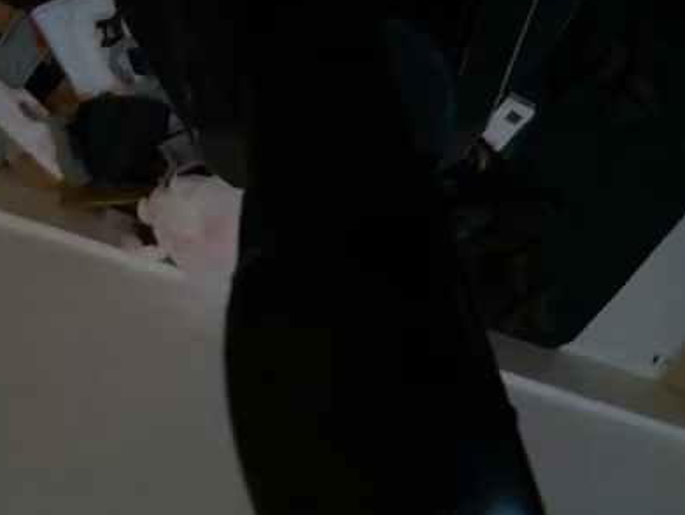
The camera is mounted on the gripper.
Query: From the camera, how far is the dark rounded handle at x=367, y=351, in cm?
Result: 6.4
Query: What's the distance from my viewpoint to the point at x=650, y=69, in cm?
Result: 81.1
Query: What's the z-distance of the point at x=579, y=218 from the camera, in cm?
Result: 92.9
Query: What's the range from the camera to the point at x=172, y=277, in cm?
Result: 83.4
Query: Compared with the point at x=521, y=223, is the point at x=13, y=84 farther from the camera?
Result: no
